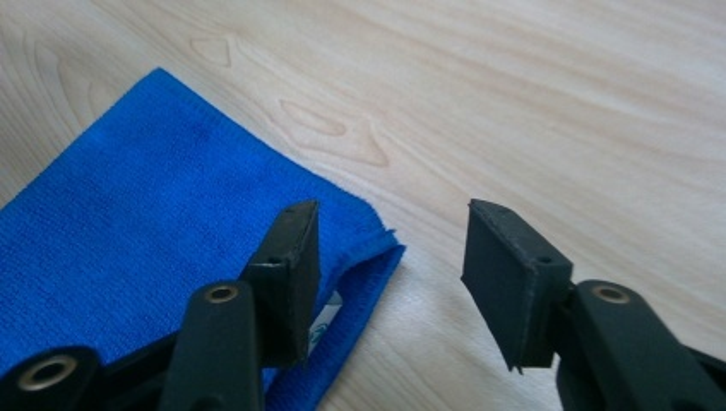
Judging by depth only, is the surface at (35,151) nearer to the viewer than the surface at (418,192)?
=> Nope
Judging by depth only, is the surface at (36,76) nearer to the viewer than the surface at (144,283)?
=> Nope
Judging by depth only, is the towel seen at (156,196) nearer to the viewer than the surface at (365,235)?
=> Nope
Judging by depth only, is the surface at (95,336) nearer to the viewer than the surface at (550,84)?
=> Yep
what is distance between the surface at (35,151) and the towel seen at (156,196)
(Unit: mm)
=> My estimate is 78 mm.
Compute the norm of the vector from the surface at (365,235) to the surface at (144,283). (Unit: mm)
=> Estimated: 92 mm.
